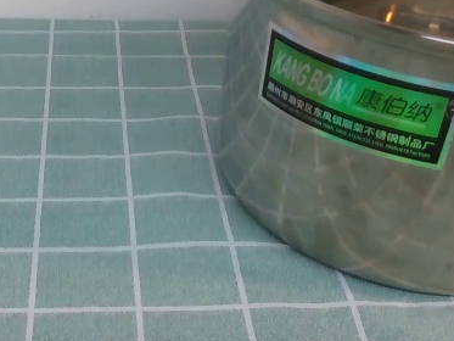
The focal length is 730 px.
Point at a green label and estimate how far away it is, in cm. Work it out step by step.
Pixel: (376, 108)
Edge pixels: (265, 72), (452, 130)
Span in the image = √((452 − 265)² + (130 − 72)²) = 196 px
Actual span ≈ 8.4 cm
Depth = focal length × actual span ÷ span in the image = 730 × 8.4 ÷ 196 = 31.3 cm
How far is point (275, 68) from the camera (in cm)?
32.9
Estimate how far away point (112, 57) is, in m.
0.549
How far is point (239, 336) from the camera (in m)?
0.331
